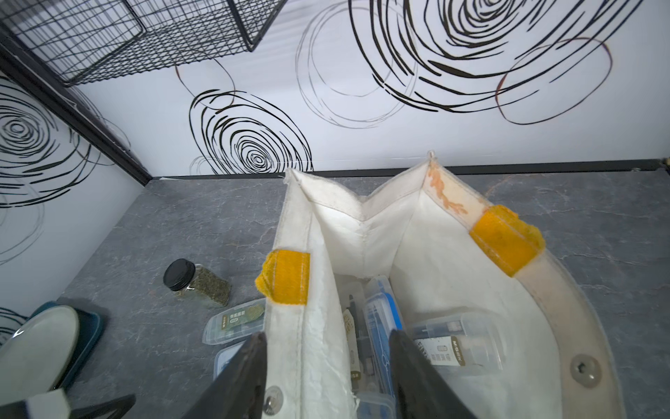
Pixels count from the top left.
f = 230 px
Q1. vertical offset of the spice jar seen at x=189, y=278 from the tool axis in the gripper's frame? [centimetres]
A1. The TCP, moving up or down in the end effector's frame to center on the spice jar seen at x=189, y=278, needs to go 15.0 centimetres down.

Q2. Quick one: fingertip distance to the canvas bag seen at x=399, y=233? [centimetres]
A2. Straight-line range from the fingertips to the canvas bag seen at x=399, y=233: 19.6 centimetres.

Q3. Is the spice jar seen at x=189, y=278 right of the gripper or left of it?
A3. Relative to the gripper, the spice jar seen at x=189, y=278 is on the left.

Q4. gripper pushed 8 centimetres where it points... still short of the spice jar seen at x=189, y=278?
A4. Yes

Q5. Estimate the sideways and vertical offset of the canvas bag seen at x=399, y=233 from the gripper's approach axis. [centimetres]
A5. To line the gripper up with the canvas bag seen at x=399, y=233 in its own frame, it should move 8.0 centimetres to the right and 5.7 centimetres down.

